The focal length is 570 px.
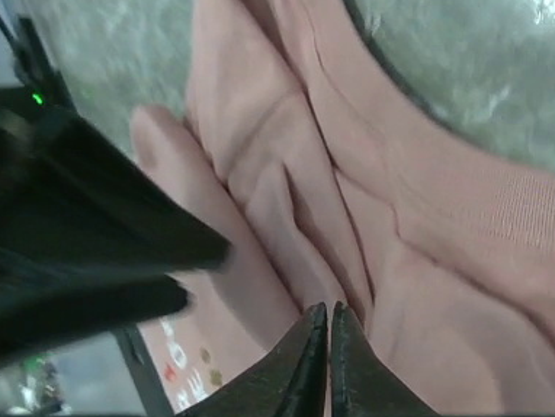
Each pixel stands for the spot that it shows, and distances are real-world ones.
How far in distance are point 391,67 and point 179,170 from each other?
13.5cm

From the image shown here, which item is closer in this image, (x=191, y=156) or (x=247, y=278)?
(x=247, y=278)

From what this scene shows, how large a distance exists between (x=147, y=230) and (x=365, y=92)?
95 millimetres

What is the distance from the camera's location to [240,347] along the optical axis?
26.7cm

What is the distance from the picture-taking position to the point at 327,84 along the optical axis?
0.22 m

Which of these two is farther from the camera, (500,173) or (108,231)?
(108,231)

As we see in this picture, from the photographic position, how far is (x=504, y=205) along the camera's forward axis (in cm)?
16.4

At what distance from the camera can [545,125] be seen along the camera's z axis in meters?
0.15

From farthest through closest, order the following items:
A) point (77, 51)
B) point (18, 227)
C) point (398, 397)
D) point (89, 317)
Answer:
1. point (77, 51)
2. point (89, 317)
3. point (18, 227)
4. point (398, 397)

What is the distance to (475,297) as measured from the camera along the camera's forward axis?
0.17m

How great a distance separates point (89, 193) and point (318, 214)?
0.09 meters

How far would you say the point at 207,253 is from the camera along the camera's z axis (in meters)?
0.23

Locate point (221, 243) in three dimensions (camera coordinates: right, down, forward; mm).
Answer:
(-22, 14, 237)

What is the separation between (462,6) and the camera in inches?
6.65

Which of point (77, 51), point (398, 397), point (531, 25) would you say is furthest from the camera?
point (77, 51)

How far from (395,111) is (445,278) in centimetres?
5.9

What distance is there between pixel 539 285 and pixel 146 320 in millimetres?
166

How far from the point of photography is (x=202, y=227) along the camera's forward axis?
0.776ft

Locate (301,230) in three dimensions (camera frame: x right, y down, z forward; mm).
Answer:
(10, 9, 241)

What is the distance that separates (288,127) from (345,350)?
0.15m

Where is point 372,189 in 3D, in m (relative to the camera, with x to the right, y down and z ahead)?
(0.035, -0.007, 0.211)

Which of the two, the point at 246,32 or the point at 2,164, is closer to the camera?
the point at 2,164

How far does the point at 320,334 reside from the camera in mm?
120
